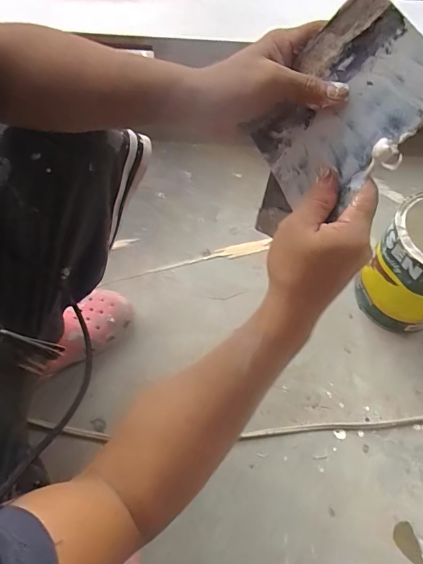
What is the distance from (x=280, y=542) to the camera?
1.892ft

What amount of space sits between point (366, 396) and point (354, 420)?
5.1cm

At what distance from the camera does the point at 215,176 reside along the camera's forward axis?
3.027ft

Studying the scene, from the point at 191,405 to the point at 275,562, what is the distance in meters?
0.405

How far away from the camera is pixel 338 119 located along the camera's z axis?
298 mm

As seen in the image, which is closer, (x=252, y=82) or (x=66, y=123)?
(x=252, y=82)

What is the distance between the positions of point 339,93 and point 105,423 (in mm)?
585

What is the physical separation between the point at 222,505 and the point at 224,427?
37.8 centimetres

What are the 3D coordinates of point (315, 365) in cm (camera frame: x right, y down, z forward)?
(18.6, 14.8, 70.5)

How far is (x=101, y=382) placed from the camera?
2.259ft

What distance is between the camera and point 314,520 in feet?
1.933

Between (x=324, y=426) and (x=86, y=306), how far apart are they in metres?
0.451

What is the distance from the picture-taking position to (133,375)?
0.702 m

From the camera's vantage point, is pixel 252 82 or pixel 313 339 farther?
pixel 313 339

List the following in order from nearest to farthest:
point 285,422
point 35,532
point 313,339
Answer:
point 35,532, point 285,422, point 313,339

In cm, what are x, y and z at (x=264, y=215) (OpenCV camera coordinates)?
(4.9, -6.1, 36.6)

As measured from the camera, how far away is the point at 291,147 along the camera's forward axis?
32.6 cm

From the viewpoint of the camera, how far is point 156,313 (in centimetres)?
75.9

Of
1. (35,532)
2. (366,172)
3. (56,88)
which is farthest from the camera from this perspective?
(56,88)

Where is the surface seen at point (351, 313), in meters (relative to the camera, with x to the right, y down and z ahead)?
(0.270, 0.060, 0.758)

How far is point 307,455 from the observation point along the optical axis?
63.5cm

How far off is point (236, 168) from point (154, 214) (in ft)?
0.728

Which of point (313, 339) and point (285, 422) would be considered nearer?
point (285, 422)
